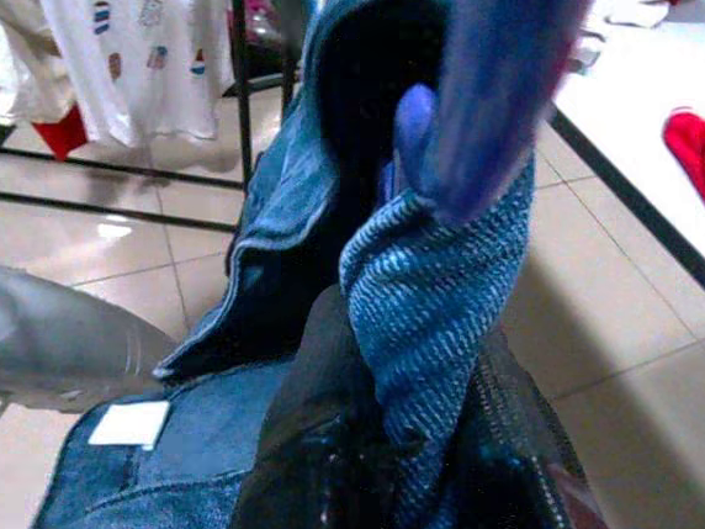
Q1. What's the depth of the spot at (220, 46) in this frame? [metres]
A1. 0.859 metres

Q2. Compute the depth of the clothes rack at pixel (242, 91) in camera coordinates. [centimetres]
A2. 73.6 centimetres

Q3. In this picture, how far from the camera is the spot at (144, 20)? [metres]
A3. 0.783 metres

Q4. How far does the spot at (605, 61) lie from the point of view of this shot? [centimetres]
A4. 43.8 centimetres

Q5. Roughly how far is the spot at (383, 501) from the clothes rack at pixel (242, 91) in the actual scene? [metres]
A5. 0.753 metres

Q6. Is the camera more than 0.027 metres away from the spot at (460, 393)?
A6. Yes

